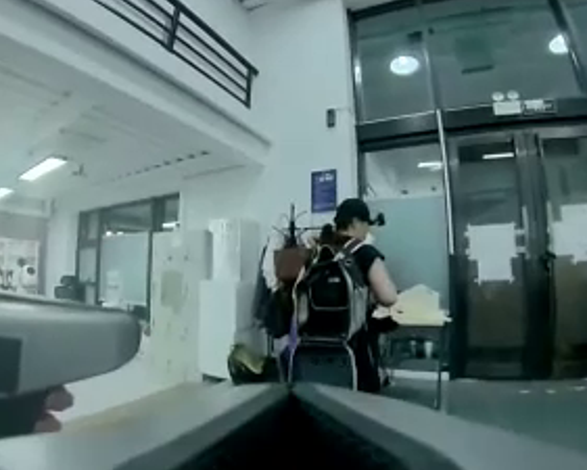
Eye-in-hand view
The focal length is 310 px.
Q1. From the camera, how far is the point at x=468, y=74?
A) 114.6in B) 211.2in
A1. A)

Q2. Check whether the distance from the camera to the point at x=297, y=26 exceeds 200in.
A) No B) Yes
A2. A)

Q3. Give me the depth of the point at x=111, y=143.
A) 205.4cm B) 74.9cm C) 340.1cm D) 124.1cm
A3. C)

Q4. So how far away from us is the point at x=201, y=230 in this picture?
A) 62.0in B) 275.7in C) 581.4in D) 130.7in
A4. D)

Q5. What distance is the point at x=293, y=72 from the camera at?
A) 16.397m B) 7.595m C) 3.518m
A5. C)

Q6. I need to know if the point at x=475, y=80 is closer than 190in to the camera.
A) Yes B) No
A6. A)

